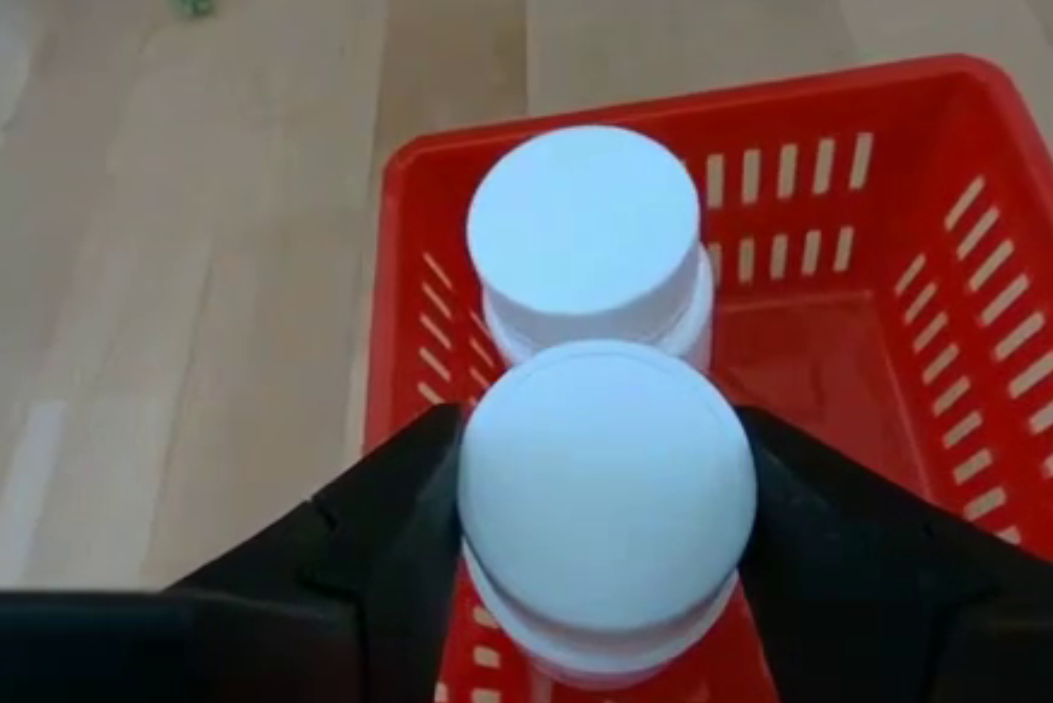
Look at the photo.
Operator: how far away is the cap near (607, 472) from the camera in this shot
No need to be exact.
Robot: Somewhere near 9 centimetres.
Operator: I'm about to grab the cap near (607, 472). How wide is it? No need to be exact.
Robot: Around 3 centimetres across.
